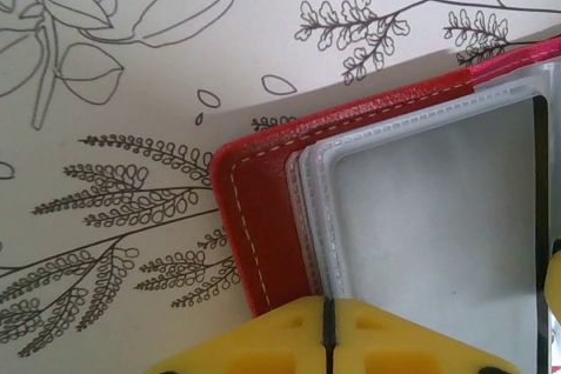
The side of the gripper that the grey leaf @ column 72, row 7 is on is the left.
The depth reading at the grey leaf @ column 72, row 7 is 2.7 inches.
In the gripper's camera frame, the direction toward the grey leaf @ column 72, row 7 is up.
